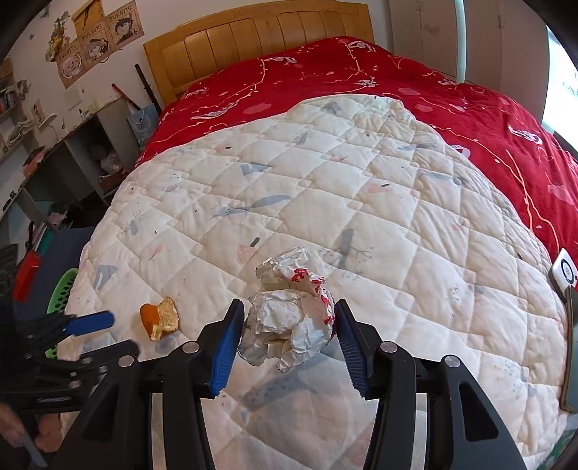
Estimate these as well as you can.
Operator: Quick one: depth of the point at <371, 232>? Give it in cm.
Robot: 22.4 centimetres
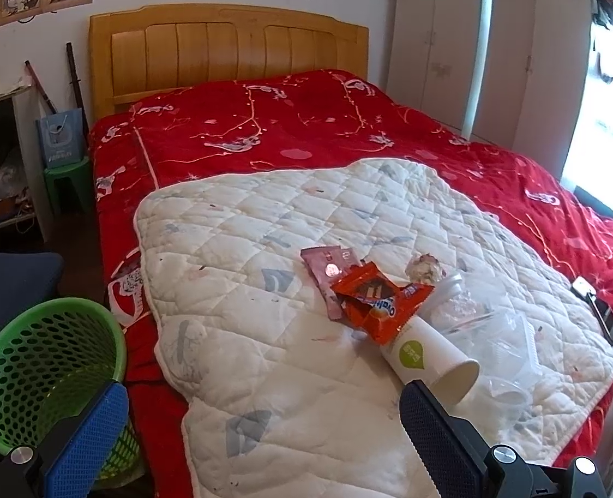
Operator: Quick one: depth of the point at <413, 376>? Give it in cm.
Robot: 25.6 centimetres
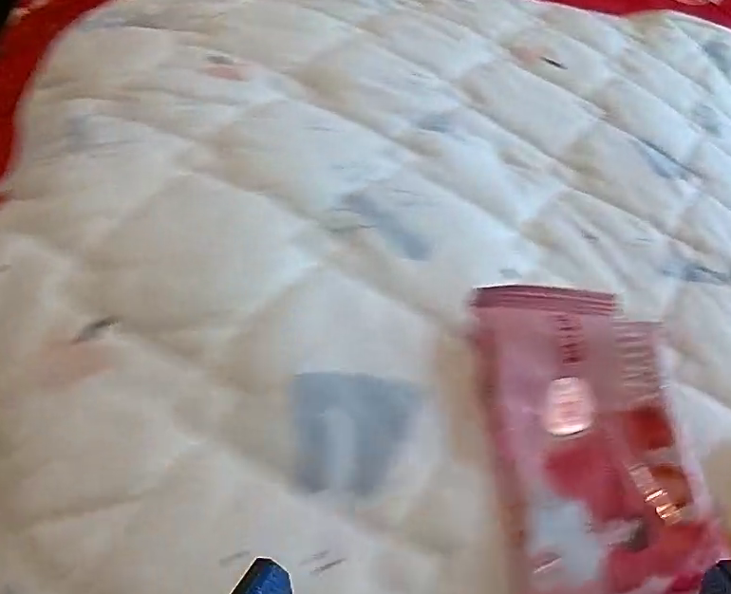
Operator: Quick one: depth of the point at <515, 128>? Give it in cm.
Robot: 31.9 centimetres
